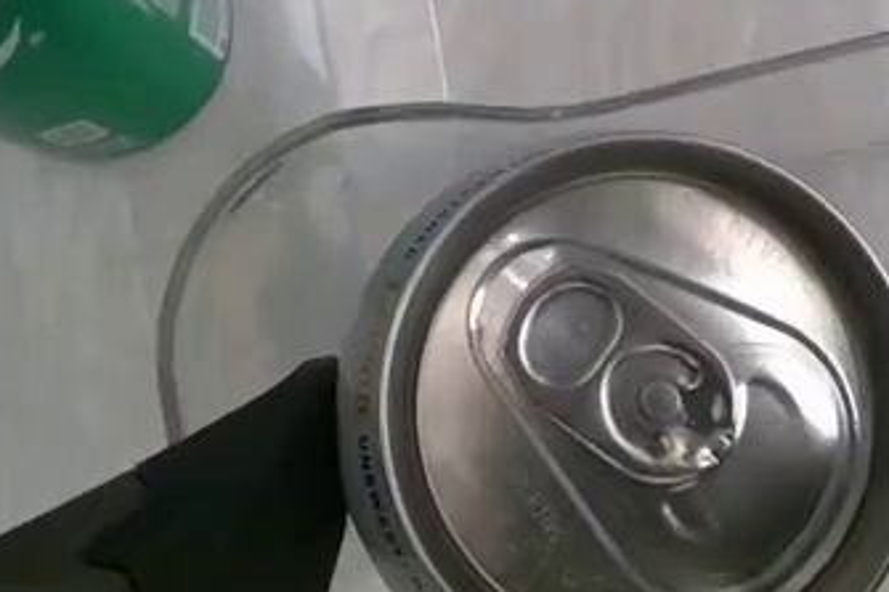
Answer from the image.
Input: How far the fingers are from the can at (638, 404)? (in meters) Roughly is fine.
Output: 0.02 metres.
